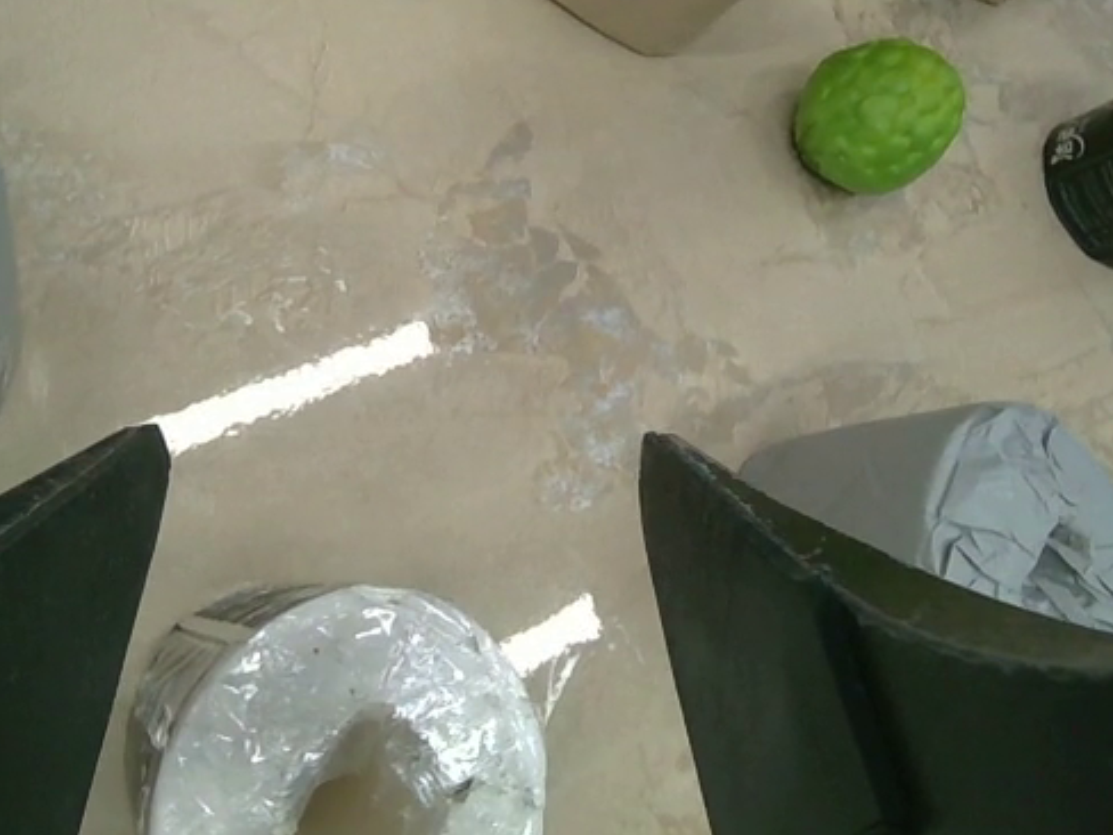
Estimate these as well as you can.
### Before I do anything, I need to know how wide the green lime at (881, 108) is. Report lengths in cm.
7.0

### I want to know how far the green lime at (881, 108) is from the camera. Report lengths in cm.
40.9

